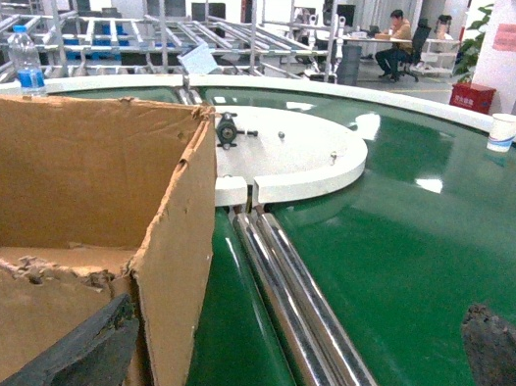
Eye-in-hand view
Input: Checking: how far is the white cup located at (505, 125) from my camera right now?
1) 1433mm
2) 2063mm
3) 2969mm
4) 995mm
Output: 4
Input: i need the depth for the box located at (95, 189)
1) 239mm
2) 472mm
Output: 2
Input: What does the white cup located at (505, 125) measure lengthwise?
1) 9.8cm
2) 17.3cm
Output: 1
